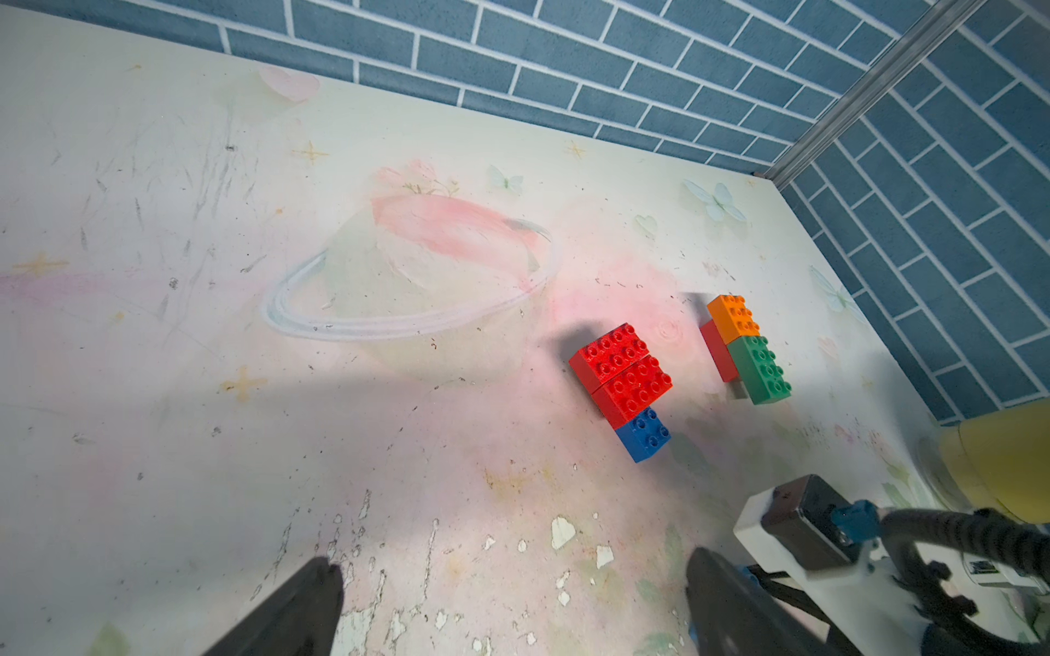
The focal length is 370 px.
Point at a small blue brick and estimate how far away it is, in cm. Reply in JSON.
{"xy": [643, 434], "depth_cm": 28.9}
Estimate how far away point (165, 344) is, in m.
0.23
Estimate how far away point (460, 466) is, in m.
0.26
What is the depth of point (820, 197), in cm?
66.3
